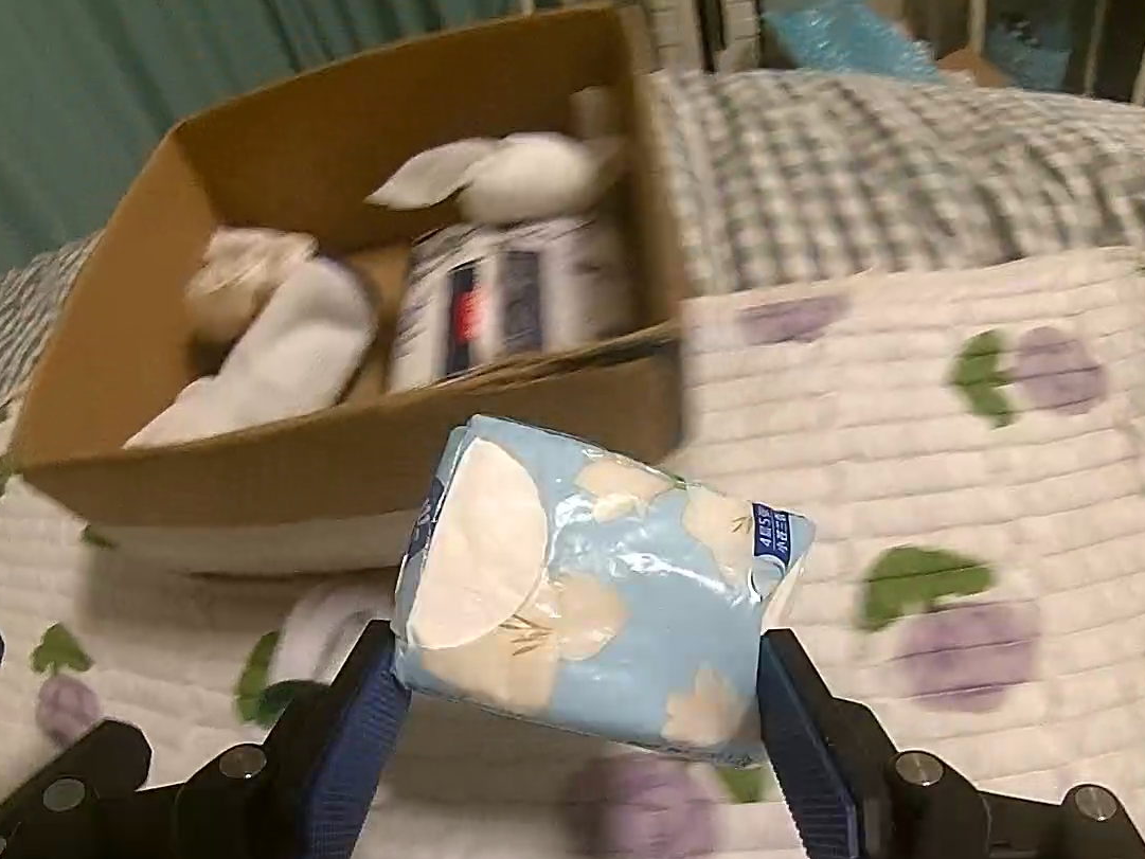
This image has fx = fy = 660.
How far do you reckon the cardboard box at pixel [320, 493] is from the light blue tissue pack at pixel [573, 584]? 9.1 centimetres.
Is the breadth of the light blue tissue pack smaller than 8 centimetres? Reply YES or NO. YES.
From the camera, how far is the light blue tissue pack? 10.2 centimetres.
